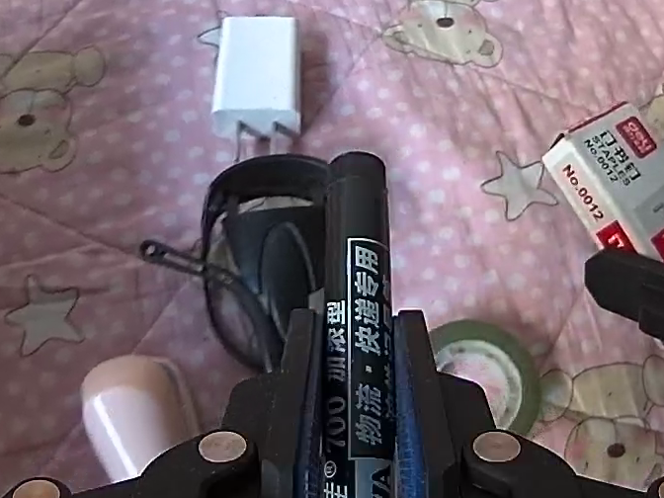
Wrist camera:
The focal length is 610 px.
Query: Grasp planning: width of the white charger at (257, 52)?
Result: I'd estimate 0.030 m.
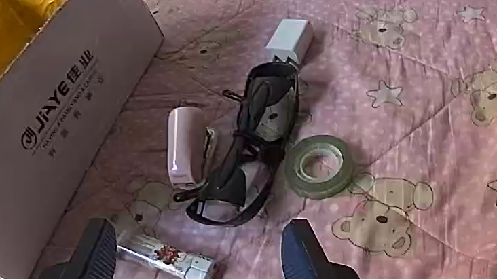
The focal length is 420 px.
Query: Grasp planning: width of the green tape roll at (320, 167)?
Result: I'd estimate 0.048 m.
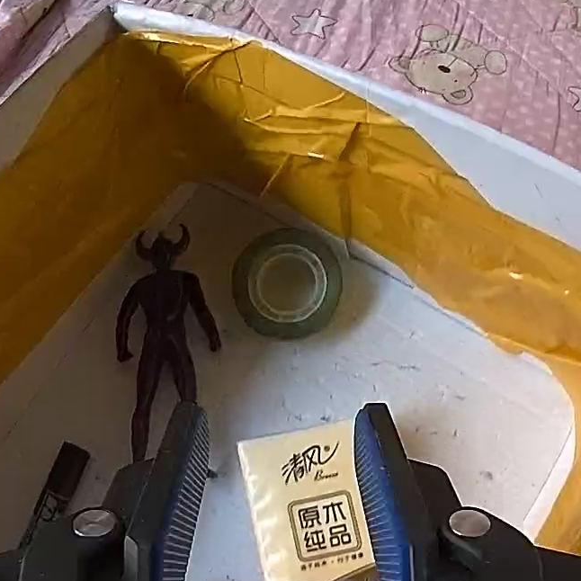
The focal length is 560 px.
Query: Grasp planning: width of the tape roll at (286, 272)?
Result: I'd estimate 0.049 m.
